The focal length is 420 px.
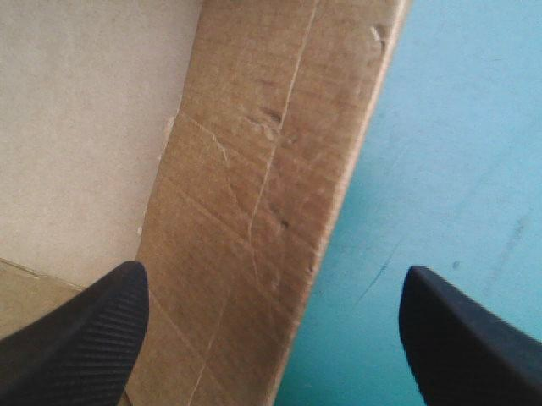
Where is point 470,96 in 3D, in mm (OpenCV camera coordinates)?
(102, -45, 215)

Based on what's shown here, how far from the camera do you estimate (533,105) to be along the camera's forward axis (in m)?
0.213

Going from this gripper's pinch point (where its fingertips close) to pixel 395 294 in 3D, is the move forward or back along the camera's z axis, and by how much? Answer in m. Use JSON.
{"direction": "forward", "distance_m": 0.109}

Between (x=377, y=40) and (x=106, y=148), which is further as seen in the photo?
(x=106, y=148)

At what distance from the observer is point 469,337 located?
0.085 meters

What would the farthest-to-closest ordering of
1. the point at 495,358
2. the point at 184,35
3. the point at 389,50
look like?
the point at 184,35 → the point at 389,50 → the point at 495,358

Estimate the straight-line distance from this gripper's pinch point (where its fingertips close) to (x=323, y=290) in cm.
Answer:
11.8

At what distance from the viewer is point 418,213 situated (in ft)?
0.736

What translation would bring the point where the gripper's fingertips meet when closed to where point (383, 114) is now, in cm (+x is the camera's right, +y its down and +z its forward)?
(5.8, -6.8, 9.6)

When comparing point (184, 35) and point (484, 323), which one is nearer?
point (484, 323)

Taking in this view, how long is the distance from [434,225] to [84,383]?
18.8cm

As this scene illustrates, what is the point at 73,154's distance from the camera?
21.9 cm

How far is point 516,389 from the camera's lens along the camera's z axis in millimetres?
69

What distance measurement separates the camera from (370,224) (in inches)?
8.92

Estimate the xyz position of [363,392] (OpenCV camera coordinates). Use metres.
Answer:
(0.053, 0.119, 0.240)

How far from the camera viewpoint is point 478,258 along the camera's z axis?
0.225m

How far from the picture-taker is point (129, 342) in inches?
4.28

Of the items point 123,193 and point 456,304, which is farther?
point 123,193

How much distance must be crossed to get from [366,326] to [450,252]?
2.43 inches

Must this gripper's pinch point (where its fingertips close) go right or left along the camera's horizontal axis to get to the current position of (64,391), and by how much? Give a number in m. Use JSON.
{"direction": "left", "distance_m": 0.039}

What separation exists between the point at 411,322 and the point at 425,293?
0.045ft

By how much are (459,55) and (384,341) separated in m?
0.158

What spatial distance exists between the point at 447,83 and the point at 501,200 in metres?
0.067

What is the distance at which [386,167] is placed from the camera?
22.2cm

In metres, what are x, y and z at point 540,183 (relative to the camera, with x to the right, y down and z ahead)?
(0.140, 0.000, 0.218)

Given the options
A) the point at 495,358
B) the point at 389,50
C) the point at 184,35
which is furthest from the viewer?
the point at 184,35
